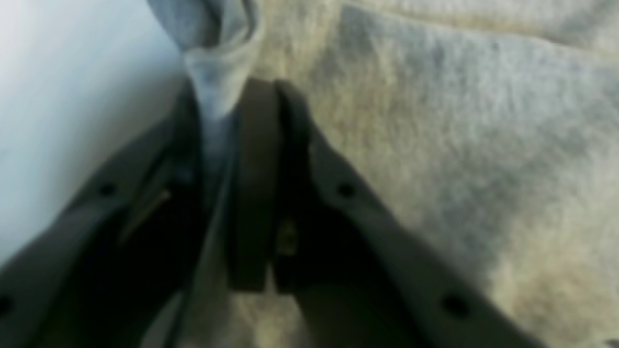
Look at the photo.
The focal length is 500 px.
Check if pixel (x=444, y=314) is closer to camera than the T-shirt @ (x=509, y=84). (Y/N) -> Y
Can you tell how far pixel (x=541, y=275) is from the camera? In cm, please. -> 16.3
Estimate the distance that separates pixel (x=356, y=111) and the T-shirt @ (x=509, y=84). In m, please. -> 0.050
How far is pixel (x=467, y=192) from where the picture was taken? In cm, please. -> 15.4
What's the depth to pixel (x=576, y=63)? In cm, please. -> 17.0
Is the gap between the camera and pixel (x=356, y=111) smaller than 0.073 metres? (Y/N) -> N
